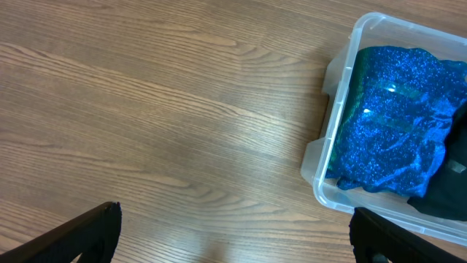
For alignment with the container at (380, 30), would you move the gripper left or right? Right, I think.
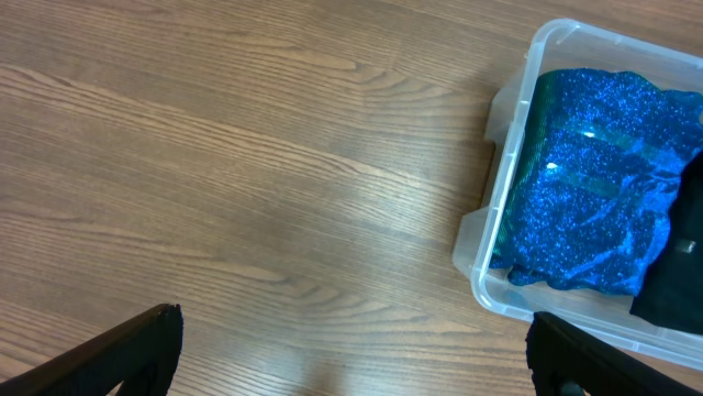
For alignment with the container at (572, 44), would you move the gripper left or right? Right, I think.
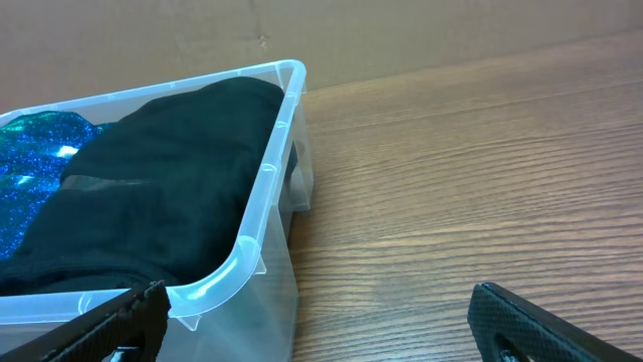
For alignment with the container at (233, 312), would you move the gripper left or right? Left, I think.
